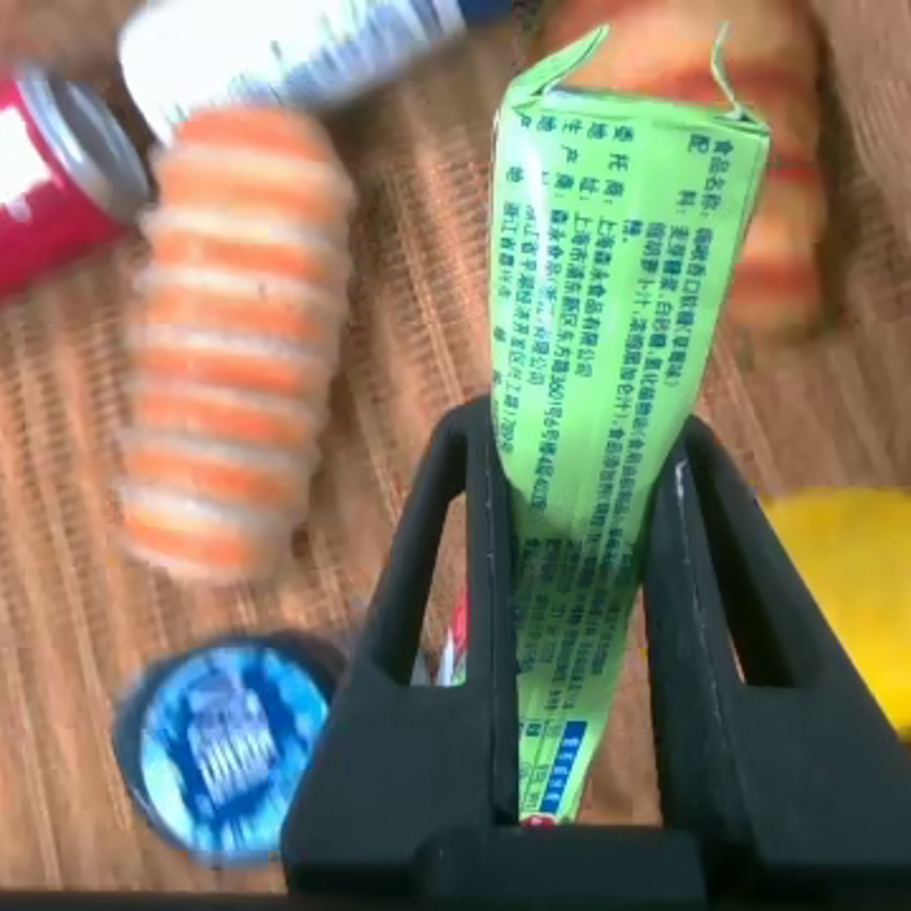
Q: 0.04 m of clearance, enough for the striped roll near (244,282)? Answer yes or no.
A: No
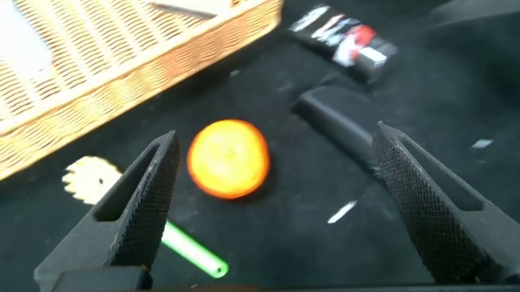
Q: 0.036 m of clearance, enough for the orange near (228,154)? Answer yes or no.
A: No
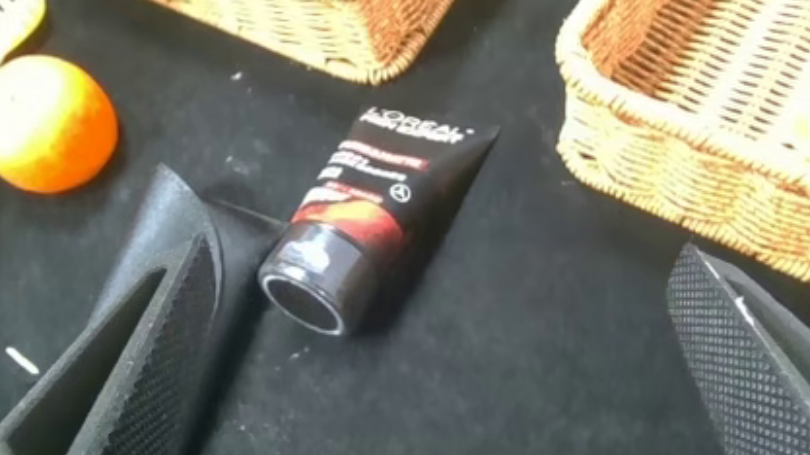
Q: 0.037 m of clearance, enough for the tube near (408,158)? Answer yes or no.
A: No
